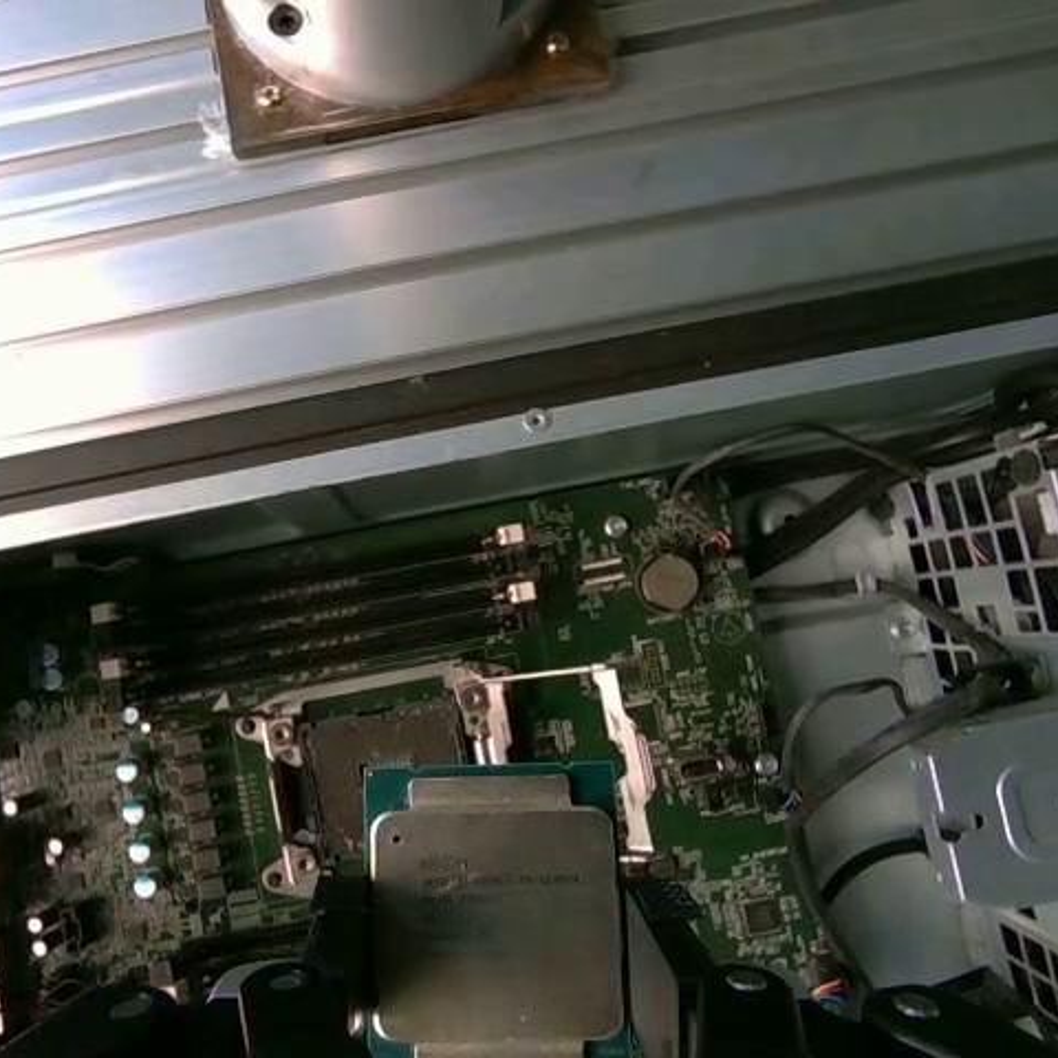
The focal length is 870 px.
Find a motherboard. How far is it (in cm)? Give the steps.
Location: (195, 715)
Edge pixels: (5, 828), (774, 723)
Size in the image = √((774 - 5)² + (828 - 723)²) = 776 px
Actual size ≈ 28.2 cm
Depth = focal length · actual size / size in the image = 870 · 28.2 / 776 = 31.6 cm
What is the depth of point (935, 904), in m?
0.31
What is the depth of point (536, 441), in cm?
17.8
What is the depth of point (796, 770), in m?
0.32
